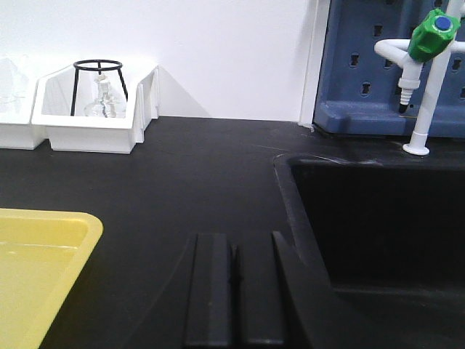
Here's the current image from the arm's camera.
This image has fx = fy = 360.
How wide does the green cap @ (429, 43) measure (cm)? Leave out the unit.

3.9

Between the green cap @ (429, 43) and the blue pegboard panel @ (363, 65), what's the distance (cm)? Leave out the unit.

33.0

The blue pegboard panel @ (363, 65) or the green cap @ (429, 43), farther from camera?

blue pegboard panel

